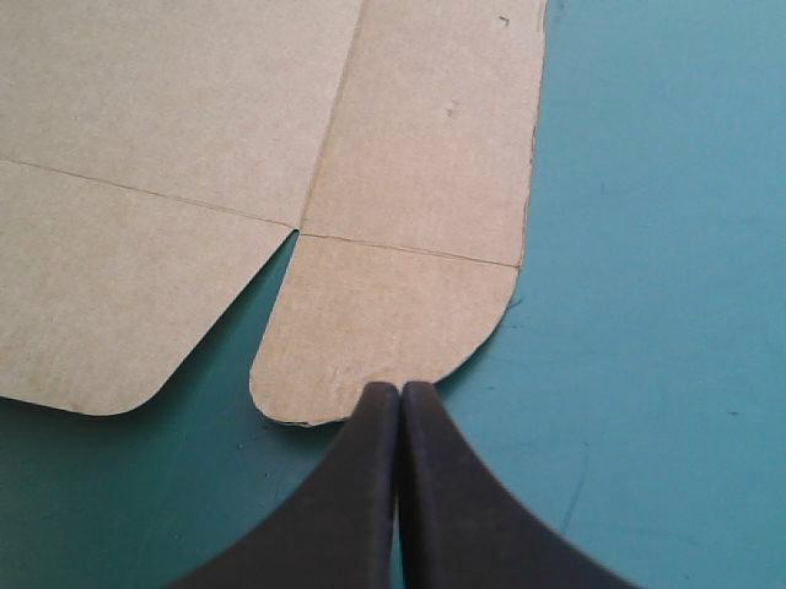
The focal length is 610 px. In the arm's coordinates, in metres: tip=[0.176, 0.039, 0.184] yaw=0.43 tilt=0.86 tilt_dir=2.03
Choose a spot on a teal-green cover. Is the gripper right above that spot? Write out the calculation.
Teal-green cover: at (663, 307)
Spot straight below the gripper: (399, 498)
Offset right in the image: about 0.106 m
Offset up in the image: about 0.075 m
Image right, in the arm's axes = (cos(yaw), sin(yaw)) = (cos(0.43), sin(0.43)) = (0.909, 0.417)
Image up, in the arm's axes = (-sin(yaw), cos(yaw)) = (-0.417, 0.909)
Move = offset right * image right + offset up * image up = 0.106 * (0.909, 0.417) + 0.075 * (-0.417, 0.909) = (0.065, 0.112) m
Goal = tip + move = (0.176, 0.039) + (0.065, 0.112) = (0.241, 0.151) m
Distance to move = sqrt(0.065^2 + 0.112^2) = 0.129 m
Lined up (within 0.02 m)? 0.129 >= 0.02, so no
